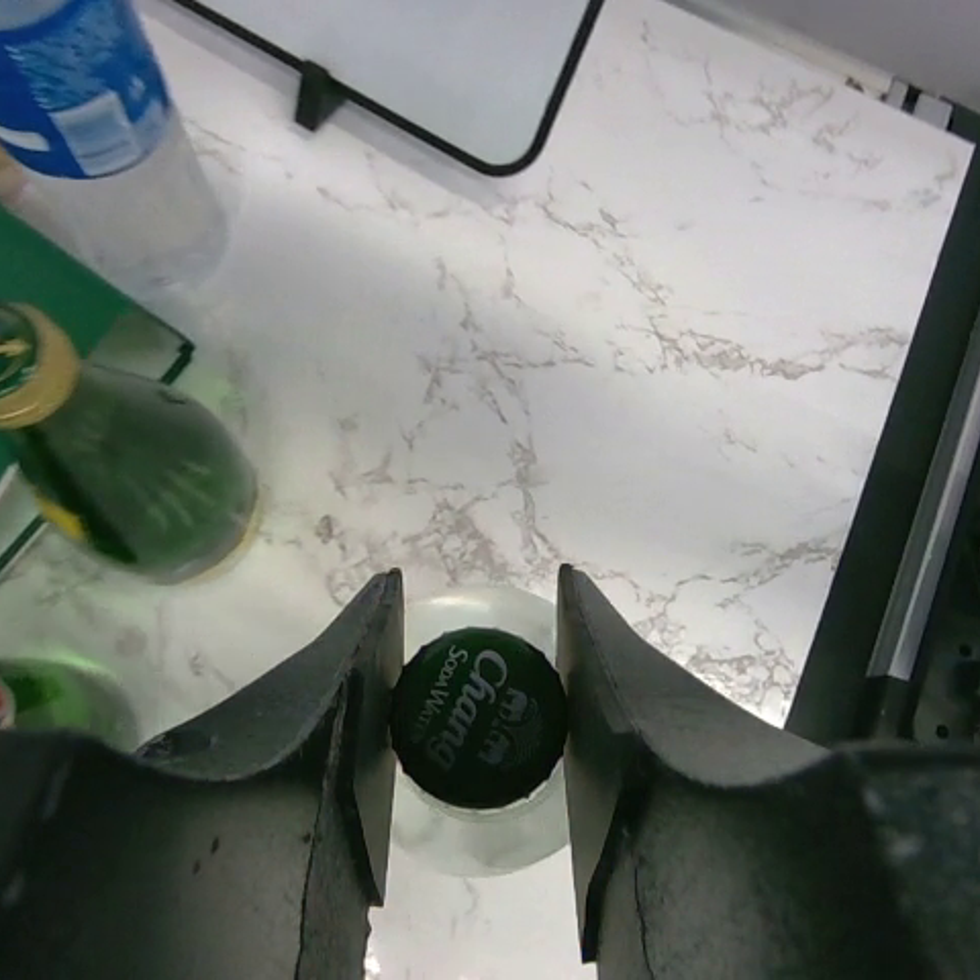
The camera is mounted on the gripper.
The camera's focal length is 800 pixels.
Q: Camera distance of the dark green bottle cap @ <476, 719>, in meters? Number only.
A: 0.115
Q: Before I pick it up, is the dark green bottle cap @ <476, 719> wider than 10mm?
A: Yes
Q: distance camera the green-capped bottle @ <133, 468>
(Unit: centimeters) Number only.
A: 23.6
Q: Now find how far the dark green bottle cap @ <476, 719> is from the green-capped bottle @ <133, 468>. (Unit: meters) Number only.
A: 0.164
